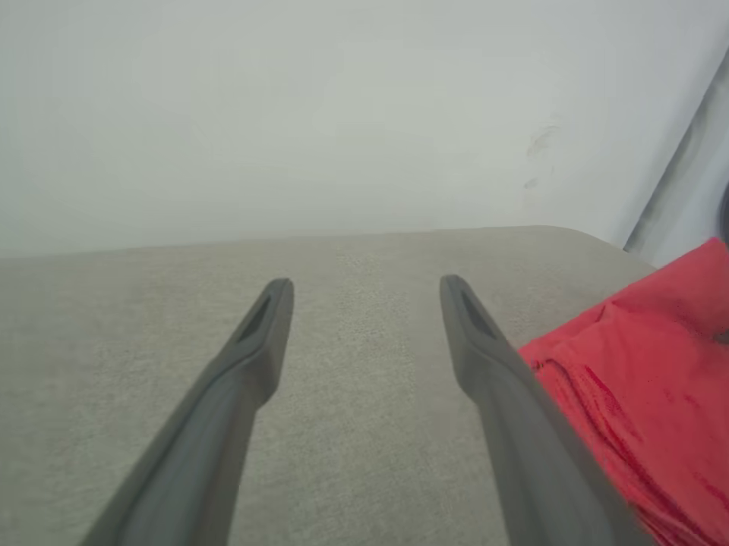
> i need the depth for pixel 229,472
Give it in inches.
approximately 2.6 in
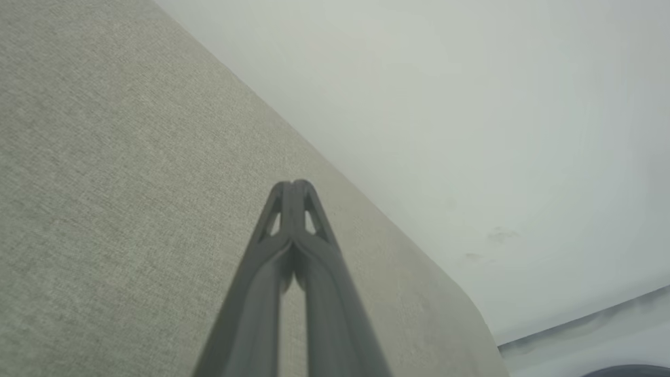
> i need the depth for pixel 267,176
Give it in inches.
approximately 12.5 in
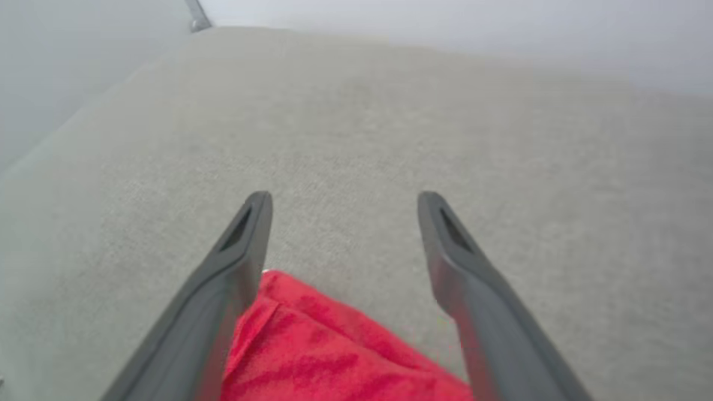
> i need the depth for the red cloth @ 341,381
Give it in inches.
approximately 7.7 in
